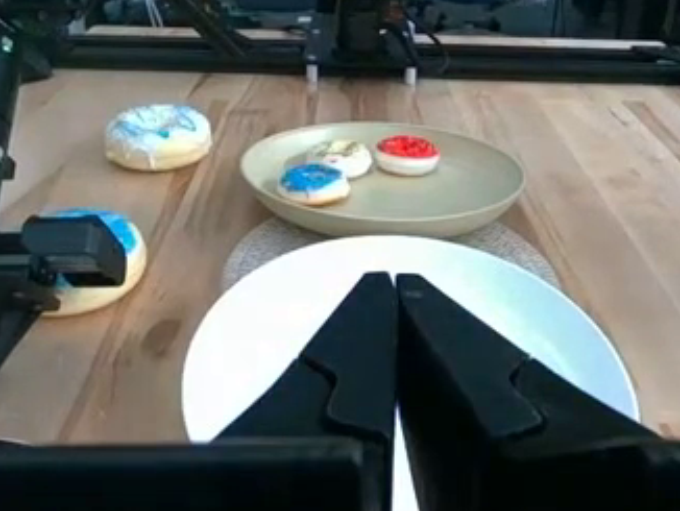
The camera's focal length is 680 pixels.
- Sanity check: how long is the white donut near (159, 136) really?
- 3.2 inches
